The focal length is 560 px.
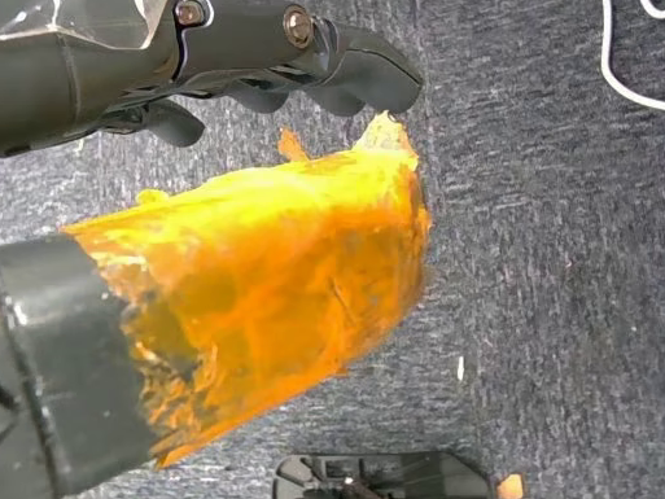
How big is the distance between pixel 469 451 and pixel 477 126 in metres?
0.339

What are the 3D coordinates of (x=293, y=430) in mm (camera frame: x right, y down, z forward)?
(-46, 208, 637)

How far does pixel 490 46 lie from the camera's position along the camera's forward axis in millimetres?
637

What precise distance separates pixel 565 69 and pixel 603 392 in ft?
1.059

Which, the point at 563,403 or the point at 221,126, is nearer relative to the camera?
the point at 563,403

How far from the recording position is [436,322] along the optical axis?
60.8 centimetres

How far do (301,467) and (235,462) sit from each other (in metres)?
0.091

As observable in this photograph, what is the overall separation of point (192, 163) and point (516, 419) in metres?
0.487

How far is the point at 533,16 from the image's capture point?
62.8cm

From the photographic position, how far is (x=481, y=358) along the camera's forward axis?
590 mm

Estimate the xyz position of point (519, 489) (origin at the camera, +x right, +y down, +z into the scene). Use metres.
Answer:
(0.179, 0.233, 0.561)

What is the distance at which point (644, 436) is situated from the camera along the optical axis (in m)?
0.539

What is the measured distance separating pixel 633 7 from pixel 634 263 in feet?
0.838

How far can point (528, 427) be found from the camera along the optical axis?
0.568 metres

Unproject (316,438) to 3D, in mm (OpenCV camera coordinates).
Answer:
(-19, 213, 627)

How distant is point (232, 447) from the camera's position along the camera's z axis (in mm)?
657

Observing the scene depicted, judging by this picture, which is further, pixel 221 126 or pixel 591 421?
pixel 221 126

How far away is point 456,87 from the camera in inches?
25.23

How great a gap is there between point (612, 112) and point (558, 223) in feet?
0.394

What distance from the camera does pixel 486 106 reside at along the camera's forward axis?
628 millimetres
